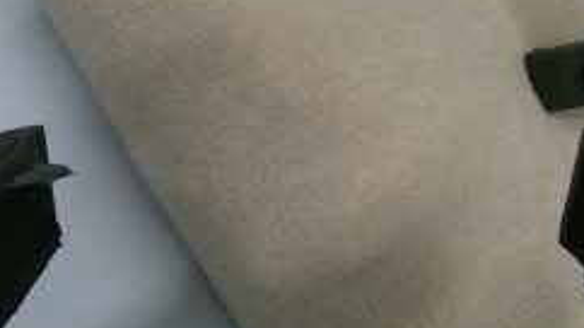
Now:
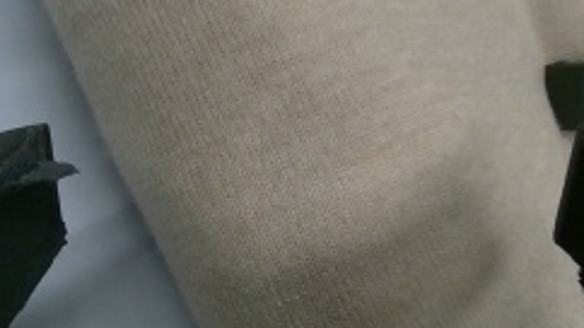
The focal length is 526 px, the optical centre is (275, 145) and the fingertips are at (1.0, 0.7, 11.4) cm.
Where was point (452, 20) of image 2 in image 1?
[411, 24]
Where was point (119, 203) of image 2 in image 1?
[158, 218]
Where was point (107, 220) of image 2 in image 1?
[152, 235]
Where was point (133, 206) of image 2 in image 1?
[166, 215]
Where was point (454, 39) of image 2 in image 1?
[412, 40]
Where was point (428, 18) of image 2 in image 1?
[385, 26]
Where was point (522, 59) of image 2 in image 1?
[492, 47]
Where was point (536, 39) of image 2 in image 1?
[513, 29]
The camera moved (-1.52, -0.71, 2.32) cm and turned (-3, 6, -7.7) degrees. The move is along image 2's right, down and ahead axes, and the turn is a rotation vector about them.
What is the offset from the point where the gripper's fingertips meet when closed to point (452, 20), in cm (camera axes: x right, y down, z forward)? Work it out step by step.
Match in image 1: (411, 24)
Lens distortion: small
With the camera's turn undone = (411, 24) rotated by (3, -6, 7.7) degrees = (372, 13)
Parallax in x = 372 - 452 = -80 px
Pixels from centre = 372 - 275 = 97 px
Depth = (focal length × move right - pixels from centre × move ahead) / parallax = (526 × (-1.52) - 97 × 2.32) / (-80) = (-799.52 - 225.04) / (-80) = -1024.56 / (-80) = 12.8 cm
Right of the camera = (x - centre x) × depth / focal length = (452 - 275) × 12.8 / 526 = 4.3 cm
Down from the camera = (y - centre y) × depth / focal length = (20 - 145) × 12.8 / 526 = -3.0 cm
From the fingertips = (right, down, depth) - fingertips = (4.3, -3.0, 12.8) - (1.0, 0.7, 11.4) = (3.3, -3.7, 1.4) cm
Between the fingers? no
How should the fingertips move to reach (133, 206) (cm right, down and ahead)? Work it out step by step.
Match in image 1: (166, 215)
Lens distortion: small
With the camera's turn undone = (166, 215) rotated by (3, -6, 7.7) degrees = (101, 169)
Parallax in y = 169 - 206 = -37 px
Pixels from centre = 169 - 145 = 24 px
Depth = (focal length × move down - pixels from centre × move ahead) / parallax = (526 × (-0.71) - 24 × 2.32) / (-37) = (-373.46 - 55.68) / (-37) = -429.14 / (-37) = 11.6 cm
Right of the camera = (x - centre x) × depth / focal length = (133 - 275) × 11.6 / 526 = -3.1 cm
Down from the camera = (y - centre y) × depth / focal length = (206 - 145) × 11.6 / 526 = 1.3 cm
From the fingertips = (right, down, depth) - fingertips = (-3.1, 1.3, 11.6) - (1.0, 0.7, 11.4) = (-4.1, 0.6, 0.2) cm
Between the fingers? maybe
